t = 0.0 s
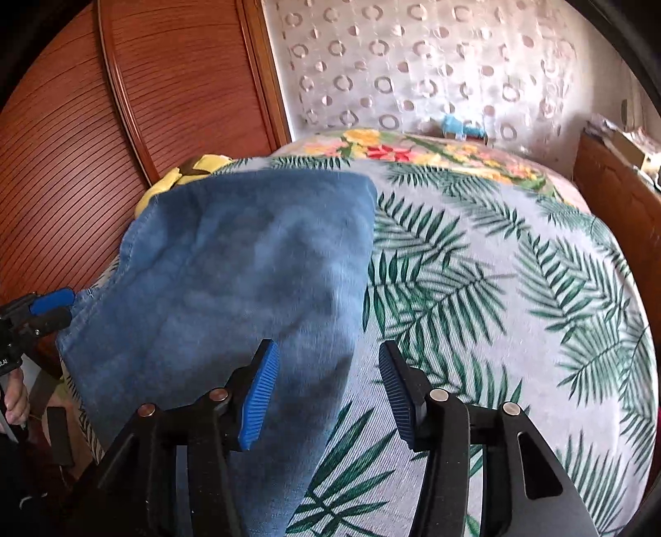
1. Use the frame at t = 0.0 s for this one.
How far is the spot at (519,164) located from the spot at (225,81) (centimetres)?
147.6 cm
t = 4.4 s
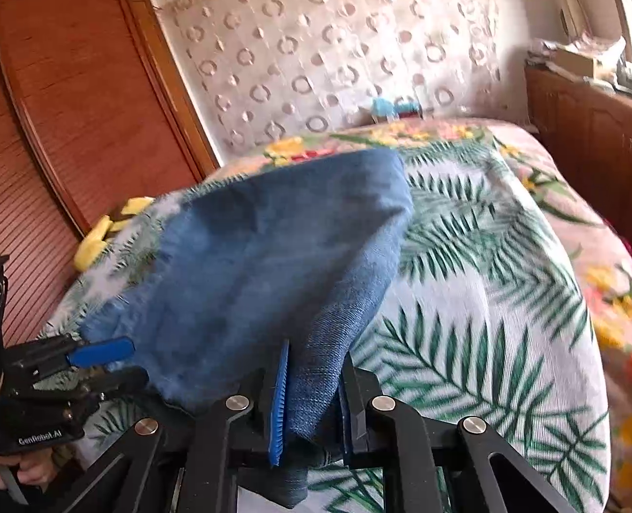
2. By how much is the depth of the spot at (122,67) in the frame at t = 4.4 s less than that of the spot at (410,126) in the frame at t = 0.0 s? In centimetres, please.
69.0 cm
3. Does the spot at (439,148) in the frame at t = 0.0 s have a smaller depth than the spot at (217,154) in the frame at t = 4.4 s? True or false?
true
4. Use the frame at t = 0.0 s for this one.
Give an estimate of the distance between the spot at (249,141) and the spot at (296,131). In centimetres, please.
130.4 cm
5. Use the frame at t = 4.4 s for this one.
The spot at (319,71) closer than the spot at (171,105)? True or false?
false
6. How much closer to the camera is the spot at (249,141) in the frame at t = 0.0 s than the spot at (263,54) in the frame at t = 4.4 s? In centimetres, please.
79.0 cm
